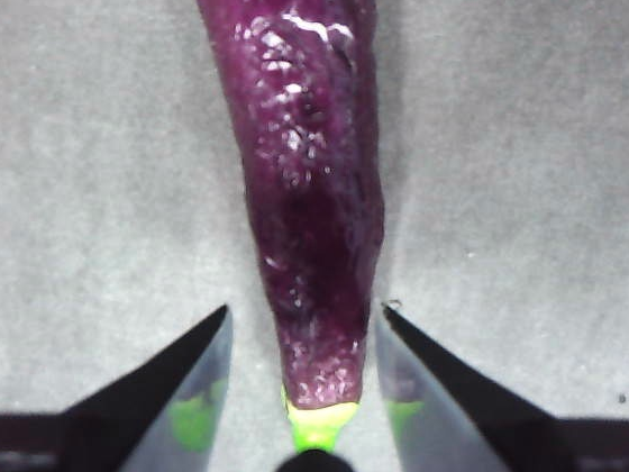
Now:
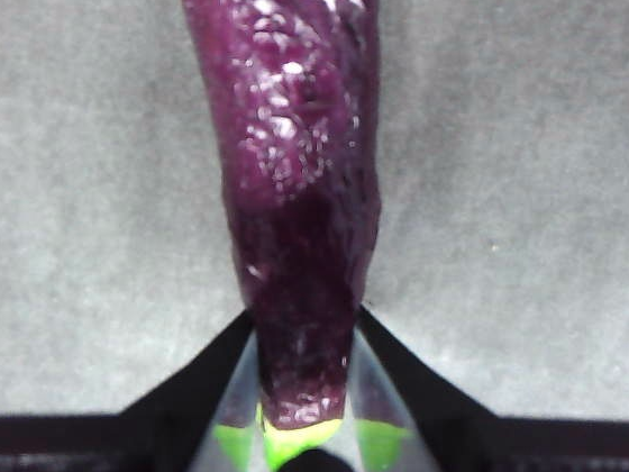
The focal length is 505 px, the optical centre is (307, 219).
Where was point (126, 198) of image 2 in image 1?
[149, 204]
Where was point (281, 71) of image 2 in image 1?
[284, 91]
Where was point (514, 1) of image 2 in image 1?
[486, 43]
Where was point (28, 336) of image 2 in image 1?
[55, 327]
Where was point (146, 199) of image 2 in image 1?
[166, 206]
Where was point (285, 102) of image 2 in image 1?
[289, 117]
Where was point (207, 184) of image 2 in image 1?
[220, 194]
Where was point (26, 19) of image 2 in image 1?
[72, 50]
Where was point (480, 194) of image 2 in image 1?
[457, 207]
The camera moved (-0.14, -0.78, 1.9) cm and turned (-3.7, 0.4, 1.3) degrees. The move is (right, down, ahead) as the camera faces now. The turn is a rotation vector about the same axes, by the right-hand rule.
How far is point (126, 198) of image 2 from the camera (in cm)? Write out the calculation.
Match in image 1: (149, 204)
Lens distortion: small
With the camera's turn undone = (149, 204) rotated by (3.7, -0.4, -1.3) degrees = (144, 175)
Parallax in y = 175 - 198 = -23 px
Pixels from centre = 175 - 219 = -44 px
Depth = (focal length * move down - pixels from centre * move ahead) / parallax = (505 * (-0.78) - (-44) * 1.9) / (-23) = (-393.9 - (-83.6)) / (-23) = -310.3 / (-23) = 13.5 cm
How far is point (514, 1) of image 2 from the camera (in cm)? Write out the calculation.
Match in image 1: (486, 43)
Lens distortion: small
With the camera's turn undone = (486, 43) rotated by (3.7, -0.4, -1.3) degrees = (482, 2)
Parallax in x = 482 - 514 = -32 px
Pixels from centre = 482 - 307 = 175 px
Depth = (focal length * move right - pixels from centre * move ahead) / parallax = (505 * (-0.14) - 175 * 1.9) / (-32) = (-70.7 - 332.5) / (-32) = -403.2 / (-32) = 12.6 cm
